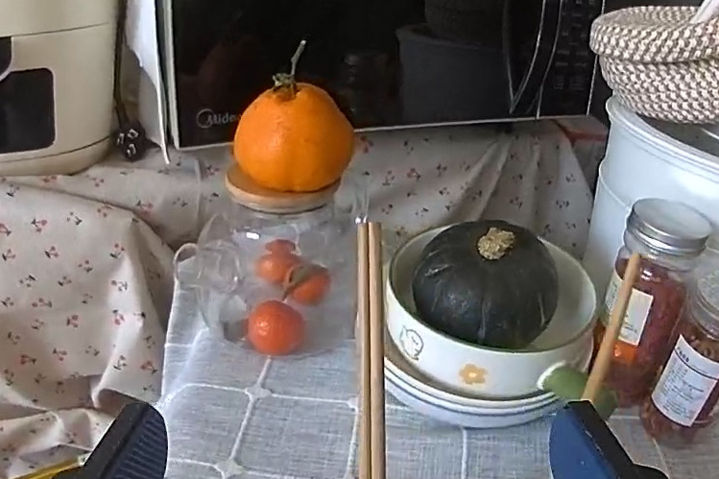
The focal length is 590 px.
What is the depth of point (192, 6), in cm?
42.4
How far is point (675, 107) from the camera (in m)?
0.400
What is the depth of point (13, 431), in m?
0.503
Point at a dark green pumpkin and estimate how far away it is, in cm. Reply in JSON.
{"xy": [483, 283], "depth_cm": 36.9}
